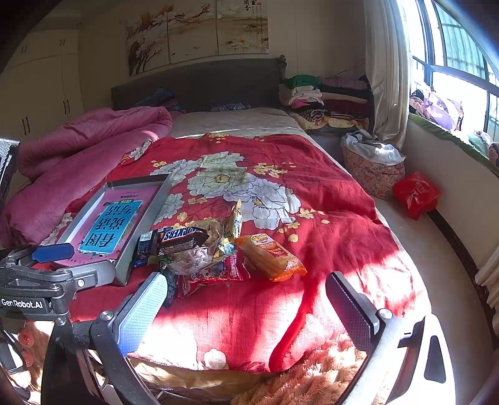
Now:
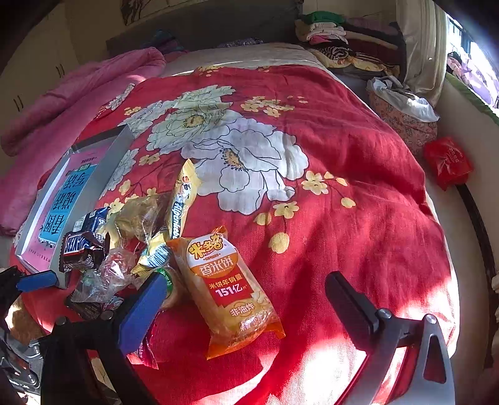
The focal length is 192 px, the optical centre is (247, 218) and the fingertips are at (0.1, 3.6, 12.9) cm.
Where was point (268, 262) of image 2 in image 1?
[290, 246]
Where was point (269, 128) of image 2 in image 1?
[277, 185]
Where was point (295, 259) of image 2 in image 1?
[302, 246]
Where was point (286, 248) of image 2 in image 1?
[297, 240]
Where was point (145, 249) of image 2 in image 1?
[220, 243]
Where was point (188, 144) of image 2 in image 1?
[227, 193]
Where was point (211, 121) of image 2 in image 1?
[235, 179]
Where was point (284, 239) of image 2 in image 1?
[295, 236]
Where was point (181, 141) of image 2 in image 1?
[219, 191]
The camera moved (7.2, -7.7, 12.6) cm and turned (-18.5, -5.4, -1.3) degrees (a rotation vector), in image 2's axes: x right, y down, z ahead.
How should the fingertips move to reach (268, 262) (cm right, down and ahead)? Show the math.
Match in image 1: (290, 246)
Lens distortion: small
With the camera's turn undone = (290, 246) rotated by (18.5, 5.4, 1.3) degrees = (310, 185)
Shift in y = 185 - 262 = -77 px
Pixels from centre = 185 - 218 = -33 px
Depth = (focal length · move down - pixels from centre · move ahead) / shift = (192 · (-7.7) - (-33) · 12.6) / (-77) = (-1478.4 - (-415.8)) / (-77) = -1062.6 / (-77) = 13.8 cm
Right of the camera ≈ 1.6 cm
Down from the camera ≈ 3.3 cm
Offset = (right, down, depth) - fingertips = (1.6, 3.3, 13.8) - (0.1, 3.6, 12.9) = (1.5, -0.3, 0.9) cm
If I closed now, would that point be between the fingertips? maybe
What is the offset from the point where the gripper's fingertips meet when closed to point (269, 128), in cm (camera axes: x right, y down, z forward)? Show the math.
Match in image 1: (277, 185)
Lens distortion: small
With the camera's turn undone = (277, 185) rotated by (18.5, 5.4, 1.3) degrees = (302, 114)
Shift in x = 302 - 269 = 33 px
Pixels from centre = 302 - 247 = 55 px
Depth = (focal length · move right - pixels from centre · move ahead) / shift = (192 · 7.2 - 55 · 12.6) / 33 = (1382.4 - 693) / 33 = 689.4 / 33 = 20.9 cm
Right of the camera ≈ 2.7 cm
Down from the camera ≈ -10.7 cm
Offset = (right, down, depth) - fingertips = (2.7, -10.7, 20.9) - (0.1, 3.6, 12.9) = (2.6, -14.3, 8.0) cm
If I closed now, would that point be between the fingertips? no
